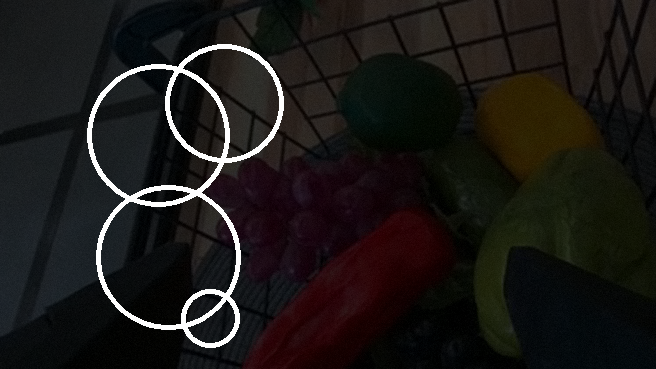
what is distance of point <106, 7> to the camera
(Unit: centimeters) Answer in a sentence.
The z-distance from the camera to point <106, 7> is 228.6 centimeters.
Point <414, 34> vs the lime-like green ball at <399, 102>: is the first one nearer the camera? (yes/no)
No
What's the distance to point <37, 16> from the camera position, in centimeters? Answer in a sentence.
The distance between the lens and point <37, 16> is 252.6 centimeters.
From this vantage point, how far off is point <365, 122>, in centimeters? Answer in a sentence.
The distance from the camera to point <365, 122> is 27.6 centimeters.
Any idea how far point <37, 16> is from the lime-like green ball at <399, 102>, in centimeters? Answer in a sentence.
Between point <37, 16> and the lime-like green ball at <399, 102>, the distance is 273.1 centimeters.
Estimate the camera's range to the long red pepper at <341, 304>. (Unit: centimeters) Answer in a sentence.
The long red pepper at <341, 304> appears at a camera distance of 24.5 centimeters.
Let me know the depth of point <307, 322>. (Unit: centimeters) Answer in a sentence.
Along the camera's viewing axis, point <307, 322> is 24.9 centimeters out.
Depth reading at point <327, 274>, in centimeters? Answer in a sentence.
The z-distance from the camera to point <327, 274> is 25.2 centimeters.
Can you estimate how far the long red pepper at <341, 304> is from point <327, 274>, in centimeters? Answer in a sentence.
The distance of point <327, 274> from the long red pepper at <341, 304> is about 1.5 centimeters.
